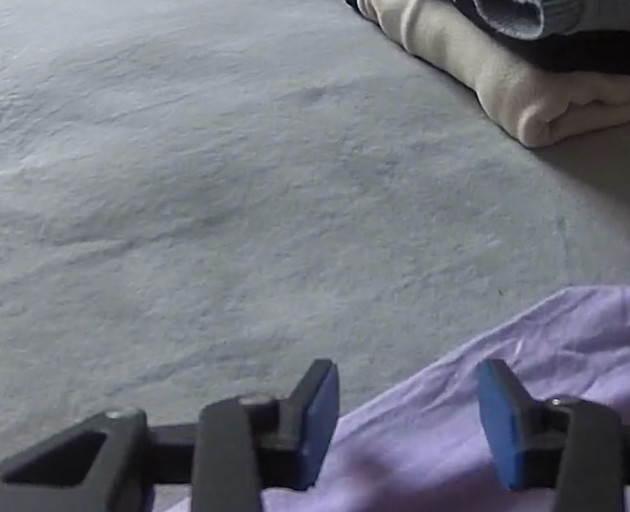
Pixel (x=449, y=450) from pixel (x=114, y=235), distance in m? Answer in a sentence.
From pixel (x=449, y=450) to pixel (x=114, y=235) it is 0.143 metres.
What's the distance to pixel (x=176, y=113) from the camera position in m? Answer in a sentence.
The distance from the camera to pixel (x=176, y=113) comes out to 0.280 metres.
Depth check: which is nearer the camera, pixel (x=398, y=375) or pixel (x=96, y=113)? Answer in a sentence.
The nearer to the camera, of pixel (x=398, y=375) and pixel (x=96, y=113), is pixel (x=398, y=375).
